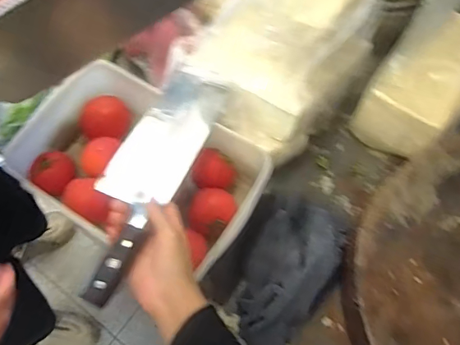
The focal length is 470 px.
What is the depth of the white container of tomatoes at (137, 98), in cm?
61.3
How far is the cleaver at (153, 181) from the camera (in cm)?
54.3
